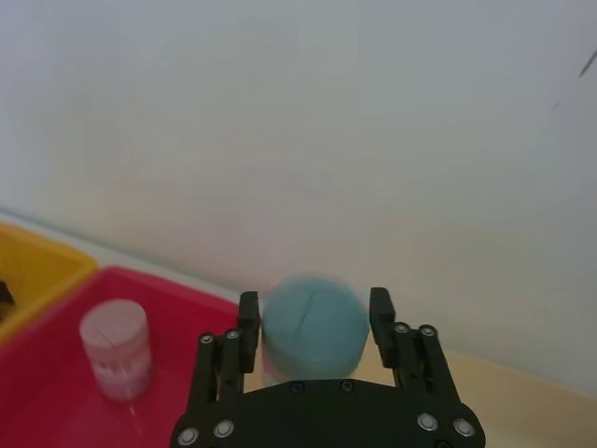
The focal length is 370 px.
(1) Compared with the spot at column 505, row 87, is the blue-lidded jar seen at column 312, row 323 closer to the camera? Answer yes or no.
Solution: yes
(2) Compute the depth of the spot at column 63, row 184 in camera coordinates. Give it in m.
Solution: 0.474 m
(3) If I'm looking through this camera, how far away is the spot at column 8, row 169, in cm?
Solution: 49.3 cm
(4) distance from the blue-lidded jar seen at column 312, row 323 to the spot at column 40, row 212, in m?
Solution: 0.522 m
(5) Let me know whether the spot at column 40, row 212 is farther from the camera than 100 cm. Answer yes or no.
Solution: no
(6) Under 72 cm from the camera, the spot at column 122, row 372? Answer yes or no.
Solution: yes
